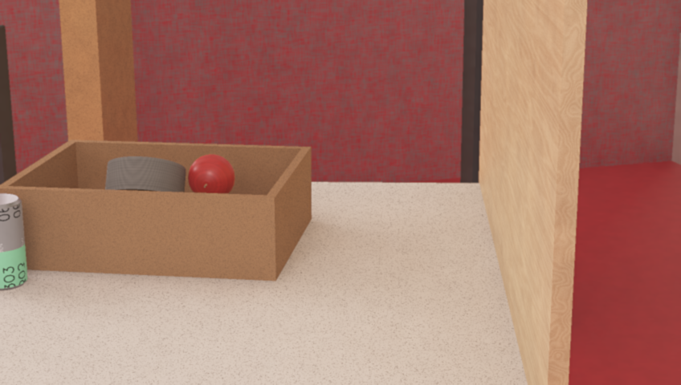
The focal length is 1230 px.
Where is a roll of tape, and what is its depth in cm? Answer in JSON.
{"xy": [144, 175], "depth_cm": 173.8}
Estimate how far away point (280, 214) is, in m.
1.720
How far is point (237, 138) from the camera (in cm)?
483.3
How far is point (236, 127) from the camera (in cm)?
482.0
